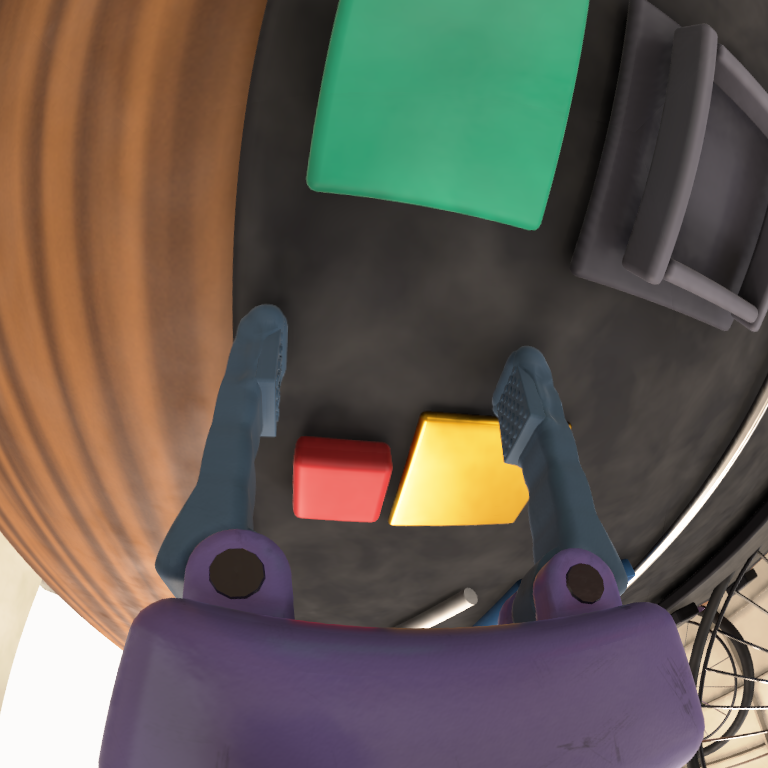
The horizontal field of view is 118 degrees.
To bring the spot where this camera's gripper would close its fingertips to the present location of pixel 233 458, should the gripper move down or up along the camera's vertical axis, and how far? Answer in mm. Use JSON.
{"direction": "down", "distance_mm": 25}

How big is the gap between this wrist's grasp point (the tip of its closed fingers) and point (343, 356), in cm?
2.1

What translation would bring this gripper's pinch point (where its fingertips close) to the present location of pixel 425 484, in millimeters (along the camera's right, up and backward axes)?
(15, -58, -41)

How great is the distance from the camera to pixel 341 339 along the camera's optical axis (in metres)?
0.136

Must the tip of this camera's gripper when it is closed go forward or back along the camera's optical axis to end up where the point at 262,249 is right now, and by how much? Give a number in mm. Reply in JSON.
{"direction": "back", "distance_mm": 21}

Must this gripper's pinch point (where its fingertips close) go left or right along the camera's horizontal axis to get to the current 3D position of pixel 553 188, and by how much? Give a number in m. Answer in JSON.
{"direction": "right", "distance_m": 0.055}

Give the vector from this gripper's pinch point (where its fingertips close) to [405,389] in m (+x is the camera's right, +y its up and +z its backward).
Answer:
(0.004, -0.011, -0.016)

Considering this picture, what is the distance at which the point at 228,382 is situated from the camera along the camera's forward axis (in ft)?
0.305

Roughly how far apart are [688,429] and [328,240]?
24.9 centimetres

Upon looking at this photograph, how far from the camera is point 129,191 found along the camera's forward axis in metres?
0.109

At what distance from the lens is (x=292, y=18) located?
0.234 ft

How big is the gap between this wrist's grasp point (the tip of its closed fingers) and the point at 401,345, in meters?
0.007

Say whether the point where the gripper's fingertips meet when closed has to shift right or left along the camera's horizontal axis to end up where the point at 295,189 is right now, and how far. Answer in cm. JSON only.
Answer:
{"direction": "left", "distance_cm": 3.3}

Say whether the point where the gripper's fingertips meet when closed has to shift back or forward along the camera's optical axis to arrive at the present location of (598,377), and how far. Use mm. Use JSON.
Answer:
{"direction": "forward", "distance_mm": 22}

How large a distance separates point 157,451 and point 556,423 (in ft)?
0.654

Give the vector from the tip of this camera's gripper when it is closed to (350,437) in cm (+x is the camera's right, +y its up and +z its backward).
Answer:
(-2.0, -3.3, -2.8)

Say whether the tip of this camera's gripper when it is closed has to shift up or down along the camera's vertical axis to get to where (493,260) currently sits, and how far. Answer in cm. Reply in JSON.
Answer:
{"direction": "up", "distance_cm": 3.5}

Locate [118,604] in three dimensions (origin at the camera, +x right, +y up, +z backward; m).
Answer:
(-0.328, -0.272, -0.320)

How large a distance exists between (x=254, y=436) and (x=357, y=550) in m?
0.157

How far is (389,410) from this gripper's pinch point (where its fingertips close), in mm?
29
